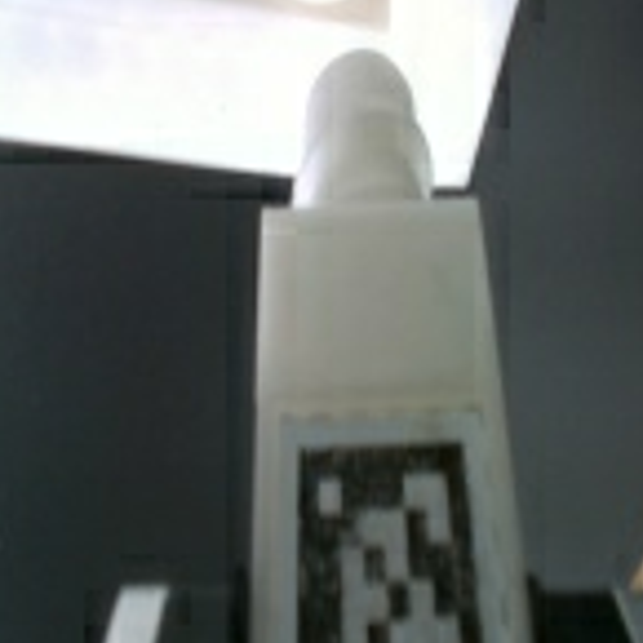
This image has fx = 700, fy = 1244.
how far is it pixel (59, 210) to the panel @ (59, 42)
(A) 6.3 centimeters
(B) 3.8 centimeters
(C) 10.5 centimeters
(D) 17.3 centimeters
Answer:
(A) 6.3 centimeters
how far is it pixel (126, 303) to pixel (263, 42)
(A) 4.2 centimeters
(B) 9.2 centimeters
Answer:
(B) 9.2 centimeters
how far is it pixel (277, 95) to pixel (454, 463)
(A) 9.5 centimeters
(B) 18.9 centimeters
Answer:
(A) 9.5 centimeters
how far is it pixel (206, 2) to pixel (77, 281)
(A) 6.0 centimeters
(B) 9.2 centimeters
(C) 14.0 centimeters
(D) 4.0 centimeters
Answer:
(B) 9.2 centimeters
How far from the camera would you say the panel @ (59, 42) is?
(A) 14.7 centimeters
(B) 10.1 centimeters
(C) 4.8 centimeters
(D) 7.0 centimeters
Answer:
(A) 14.7 centimeters
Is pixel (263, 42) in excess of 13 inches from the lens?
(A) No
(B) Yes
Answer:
(A) No
